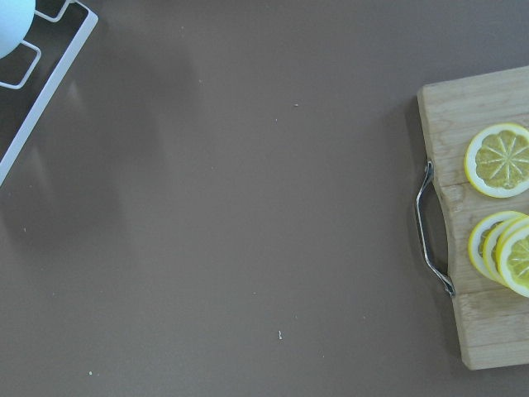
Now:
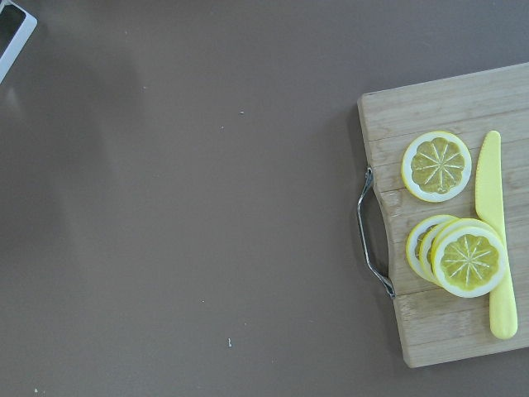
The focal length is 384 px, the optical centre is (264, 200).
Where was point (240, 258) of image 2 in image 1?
[293, 252]
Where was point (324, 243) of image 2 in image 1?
[380, 239]
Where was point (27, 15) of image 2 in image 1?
[89, 12]
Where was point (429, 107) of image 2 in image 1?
[495, 99]
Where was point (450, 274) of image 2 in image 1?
[516, 273]
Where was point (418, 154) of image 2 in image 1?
[483, 147]
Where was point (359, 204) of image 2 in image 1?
[418, 199]
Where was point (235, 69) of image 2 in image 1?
[291, 61]
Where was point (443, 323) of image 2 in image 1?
[507, 325]
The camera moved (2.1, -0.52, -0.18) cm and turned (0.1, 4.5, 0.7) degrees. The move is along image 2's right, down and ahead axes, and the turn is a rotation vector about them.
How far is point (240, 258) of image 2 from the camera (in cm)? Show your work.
Match in image 1: (293, 252)
Lens distortion: small
Without the rotation = (293, 252) rotated by (-0.1, -4.5, -0.7) degrees = (263, 252)
Shift in x = 263 - 240 = 23 px
Pixels from centre = 263 - 264 = -1 px
Depth = (focal length * move right - pixels from centre * move ahead) / shift = (384 * 2.1 - (-1) * (-0.18)) / 23 = (806.4 - 0.18) / 23 = 806.22 / 23 = 35.1 cm
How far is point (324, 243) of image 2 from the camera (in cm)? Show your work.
Match in image 1: (380, 239)
Lens distortion: small
Without the rotation = (380, 239) rotated by (-0.1, -4.5, -0.7) degrees = (348, 238)
Shift in x = 348 - 324 = 24 px
Pixels from centre = 348 - 264 = 84 px
Depth = (focal length * move right - pixels from centre * move ahead) / shift = (384 * 2.1 - 84 * (-0.18)) / 24 = (806.4 - (-15.12)) / 24 = 821.52 / 24 = 34.2 cm
